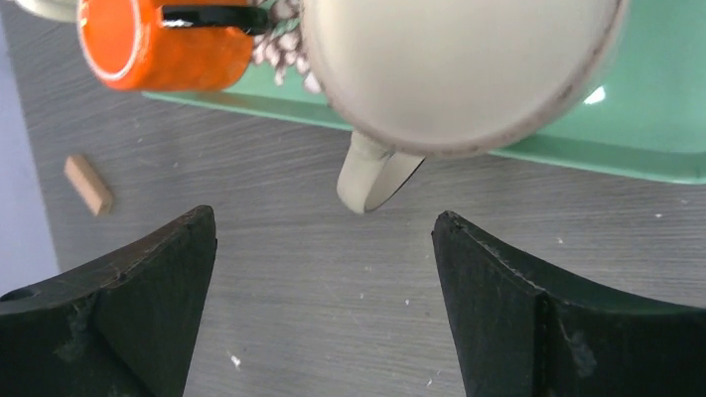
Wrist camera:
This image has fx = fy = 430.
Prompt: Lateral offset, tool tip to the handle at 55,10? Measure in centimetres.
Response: Maybe 23.6cm to the left.

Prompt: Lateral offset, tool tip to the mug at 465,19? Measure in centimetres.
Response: Maybe 5.1cm to the right.

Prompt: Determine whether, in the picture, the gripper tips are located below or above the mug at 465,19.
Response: The gripper tips appear below the mug at 465,19 in the picture.

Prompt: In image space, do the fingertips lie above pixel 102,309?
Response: Yes.

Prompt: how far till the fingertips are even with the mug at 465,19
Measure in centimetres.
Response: 5.9cm in the pointing direction.

